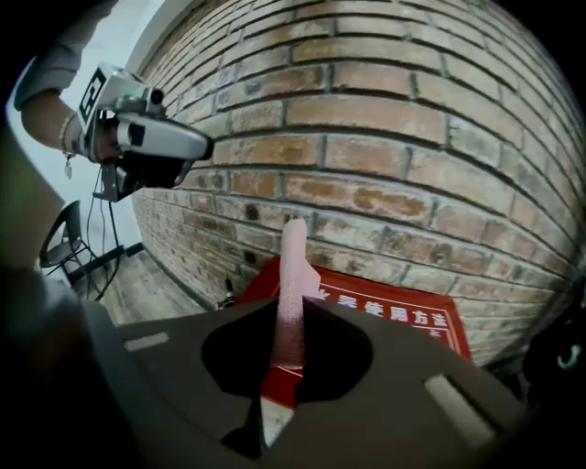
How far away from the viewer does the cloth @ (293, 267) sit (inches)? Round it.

4 inches or so.

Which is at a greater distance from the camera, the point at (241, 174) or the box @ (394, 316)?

The point at (241, 174) is further.

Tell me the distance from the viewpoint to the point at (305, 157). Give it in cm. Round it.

Roughly 20 centimetres from the viewpoint.

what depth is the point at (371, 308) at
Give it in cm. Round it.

Around 16 centimetres.

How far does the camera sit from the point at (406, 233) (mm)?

Looks like 179 millimetres.

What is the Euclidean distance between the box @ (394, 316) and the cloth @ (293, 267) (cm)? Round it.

approx 17 centimetres

